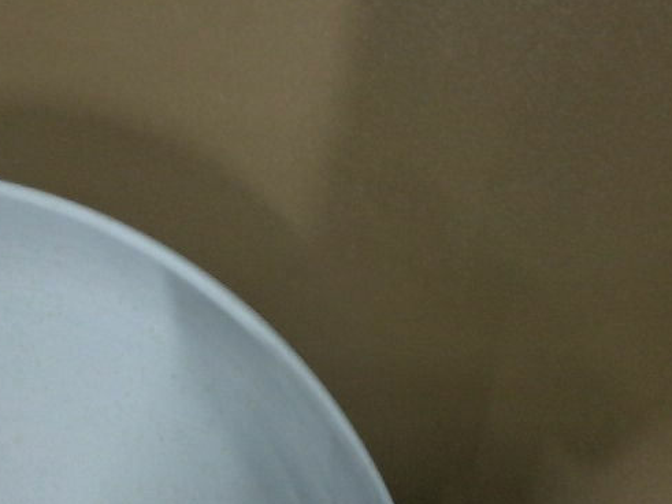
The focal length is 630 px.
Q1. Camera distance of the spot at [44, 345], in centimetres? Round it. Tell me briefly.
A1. Approximately 16 cm.

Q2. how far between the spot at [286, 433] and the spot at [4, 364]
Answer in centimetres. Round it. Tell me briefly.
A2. 8 cm

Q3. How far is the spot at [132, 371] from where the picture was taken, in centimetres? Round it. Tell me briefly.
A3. 16 cm.

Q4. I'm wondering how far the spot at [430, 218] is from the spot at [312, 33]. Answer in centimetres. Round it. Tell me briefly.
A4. About 5 cm, straight-line.

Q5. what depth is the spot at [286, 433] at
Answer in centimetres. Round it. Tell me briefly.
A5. Around 15 cm.

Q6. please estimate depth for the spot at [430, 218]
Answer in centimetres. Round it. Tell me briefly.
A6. Around 15 cm.

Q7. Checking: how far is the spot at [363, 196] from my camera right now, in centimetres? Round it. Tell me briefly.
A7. 15 cm.

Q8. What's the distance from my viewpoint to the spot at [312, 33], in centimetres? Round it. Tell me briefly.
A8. 15 cm, roughly.

